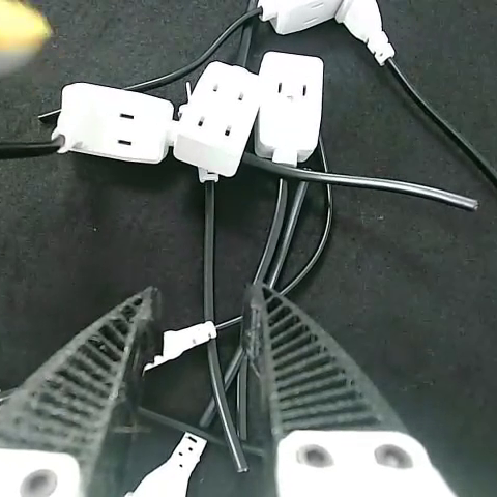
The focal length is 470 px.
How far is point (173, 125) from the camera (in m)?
0.212
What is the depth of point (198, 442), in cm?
19.6
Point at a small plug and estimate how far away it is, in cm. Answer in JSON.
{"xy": [178, 345], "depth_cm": 19.5}
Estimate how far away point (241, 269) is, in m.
0.218
